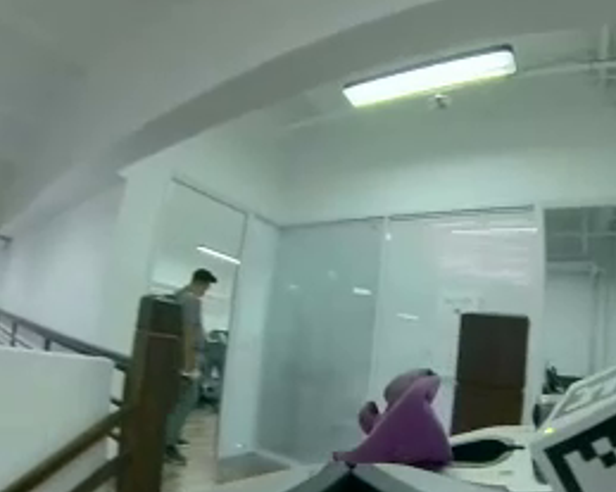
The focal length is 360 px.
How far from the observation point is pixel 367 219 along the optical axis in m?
3.085

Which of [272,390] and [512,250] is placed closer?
[512,250]

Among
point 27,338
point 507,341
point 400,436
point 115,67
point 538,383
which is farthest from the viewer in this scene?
point 27,338

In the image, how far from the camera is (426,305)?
8.473 feet

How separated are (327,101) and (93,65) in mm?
2243

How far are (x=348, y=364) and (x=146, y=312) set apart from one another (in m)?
1.851

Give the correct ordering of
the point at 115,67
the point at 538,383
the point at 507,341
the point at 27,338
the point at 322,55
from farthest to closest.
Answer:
the point at 27,338, the point at 115,67, the point at 538,383, the point at 322,55, the point at 507,341

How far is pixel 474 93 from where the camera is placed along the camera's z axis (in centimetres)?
276.7

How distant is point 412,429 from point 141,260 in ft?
8.384

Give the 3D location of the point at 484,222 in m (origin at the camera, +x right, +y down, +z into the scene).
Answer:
(1.305, -0.200, 2.494)

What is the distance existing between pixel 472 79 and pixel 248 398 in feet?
10.345

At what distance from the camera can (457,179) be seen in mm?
2674

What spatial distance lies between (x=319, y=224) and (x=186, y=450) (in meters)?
2.411

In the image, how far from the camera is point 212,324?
3077 mm

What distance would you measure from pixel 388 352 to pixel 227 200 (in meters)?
1.896

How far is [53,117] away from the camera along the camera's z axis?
11.718 feet

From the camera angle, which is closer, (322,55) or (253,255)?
(322,55)

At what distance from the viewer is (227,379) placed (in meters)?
3.049

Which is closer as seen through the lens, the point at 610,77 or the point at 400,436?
the point at 400,436

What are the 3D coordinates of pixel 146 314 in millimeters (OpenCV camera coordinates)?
(-677, 275, 1421)

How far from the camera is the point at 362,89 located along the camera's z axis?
7.668ft

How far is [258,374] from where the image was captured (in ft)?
10.848

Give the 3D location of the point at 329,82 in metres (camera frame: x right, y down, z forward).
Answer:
(0.071, -0.606, 1.278)
